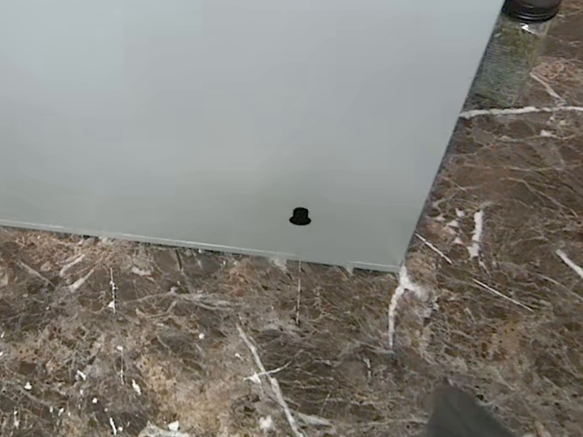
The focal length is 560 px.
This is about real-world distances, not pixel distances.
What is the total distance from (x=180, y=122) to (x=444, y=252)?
24.1cm

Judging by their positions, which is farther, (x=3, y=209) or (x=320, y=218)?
(x=3, y=209)

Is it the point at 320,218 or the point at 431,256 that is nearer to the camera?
the point at 320,218

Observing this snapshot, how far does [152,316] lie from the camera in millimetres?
428

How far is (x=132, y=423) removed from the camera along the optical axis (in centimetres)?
39.6

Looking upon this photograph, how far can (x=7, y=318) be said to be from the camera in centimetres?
42.1

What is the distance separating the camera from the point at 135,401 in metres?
0.403

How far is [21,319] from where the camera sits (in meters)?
0.421

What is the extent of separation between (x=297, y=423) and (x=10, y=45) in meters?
0.290

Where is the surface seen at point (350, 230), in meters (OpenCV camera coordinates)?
(0.036, 0.005, 0.407)

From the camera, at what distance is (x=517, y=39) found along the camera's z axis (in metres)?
0.465

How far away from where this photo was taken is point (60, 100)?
302 mm

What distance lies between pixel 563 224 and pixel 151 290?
31.6cm

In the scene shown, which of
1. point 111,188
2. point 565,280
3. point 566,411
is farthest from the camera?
point 565,280

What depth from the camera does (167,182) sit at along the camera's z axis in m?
0.373

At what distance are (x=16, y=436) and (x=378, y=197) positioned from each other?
0.289m

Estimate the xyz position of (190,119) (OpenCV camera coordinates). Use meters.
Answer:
(-0.059, -0.053, 0.312)

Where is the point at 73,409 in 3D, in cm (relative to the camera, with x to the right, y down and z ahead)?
(-15.5, 12.4, 39.7)

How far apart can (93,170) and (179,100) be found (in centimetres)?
10.6

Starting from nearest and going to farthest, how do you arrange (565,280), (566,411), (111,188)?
(111,188)
(566,411)
(565,280)

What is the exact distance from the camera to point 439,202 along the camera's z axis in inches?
19.06

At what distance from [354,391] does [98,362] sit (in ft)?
0.585
